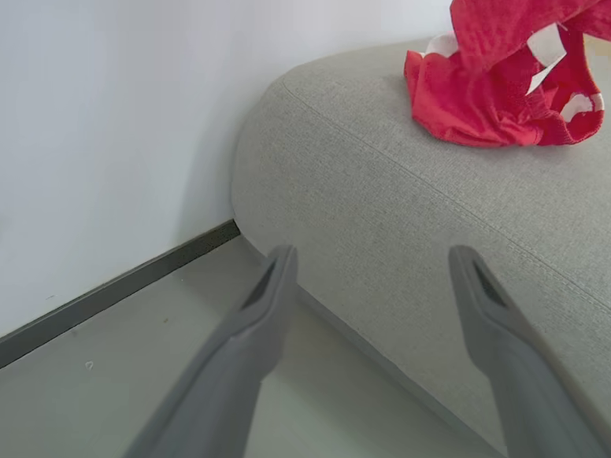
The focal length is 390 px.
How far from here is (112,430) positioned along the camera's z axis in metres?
0.466

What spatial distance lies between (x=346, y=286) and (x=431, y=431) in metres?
0.252

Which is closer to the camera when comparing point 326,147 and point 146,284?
point 326,147

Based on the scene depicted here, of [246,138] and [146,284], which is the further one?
[146,284]

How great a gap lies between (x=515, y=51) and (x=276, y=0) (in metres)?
0.284

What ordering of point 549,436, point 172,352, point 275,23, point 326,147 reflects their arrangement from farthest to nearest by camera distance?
1. point 172,352
2. point 275,23
3. point 326,147
4. point 549,436

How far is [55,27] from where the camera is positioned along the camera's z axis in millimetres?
318

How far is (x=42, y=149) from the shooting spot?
0.380 meters

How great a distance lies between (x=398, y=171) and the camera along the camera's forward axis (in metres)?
0.362

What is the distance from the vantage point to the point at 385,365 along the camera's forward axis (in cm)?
49.4

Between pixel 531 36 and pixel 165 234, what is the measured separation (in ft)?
1.663

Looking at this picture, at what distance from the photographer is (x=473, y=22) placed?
29.0 centimetres

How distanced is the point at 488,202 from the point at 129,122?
367 mm

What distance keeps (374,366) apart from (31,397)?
0.404 metres

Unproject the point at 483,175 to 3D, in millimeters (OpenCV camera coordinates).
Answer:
(169, -50, 342)

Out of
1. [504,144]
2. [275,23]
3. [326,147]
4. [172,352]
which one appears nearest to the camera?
[504,144]

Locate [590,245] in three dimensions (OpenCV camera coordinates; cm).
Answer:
(25.0, 1.7, 30.0)

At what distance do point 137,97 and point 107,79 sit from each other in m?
0.035

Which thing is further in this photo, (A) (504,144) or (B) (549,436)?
(A) (504,144)

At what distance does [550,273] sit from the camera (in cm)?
30.2

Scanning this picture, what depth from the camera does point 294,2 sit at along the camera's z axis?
460 millimetres

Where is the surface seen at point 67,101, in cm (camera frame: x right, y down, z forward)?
(-20.5, -11.2, 36.5)

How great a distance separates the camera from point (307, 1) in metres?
0.472
